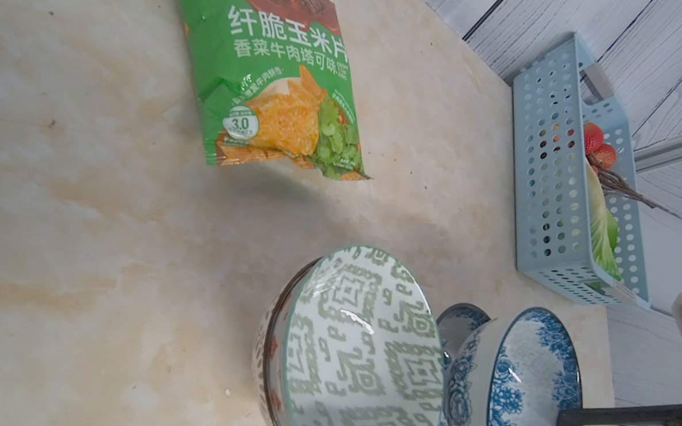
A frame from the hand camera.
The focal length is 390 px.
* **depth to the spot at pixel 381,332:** 0.243 m
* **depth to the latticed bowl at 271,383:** 0.166 m
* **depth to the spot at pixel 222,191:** 0.239 m
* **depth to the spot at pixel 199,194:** 0.228 m
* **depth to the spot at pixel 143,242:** 0.200 m
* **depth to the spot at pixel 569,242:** 0.447 m
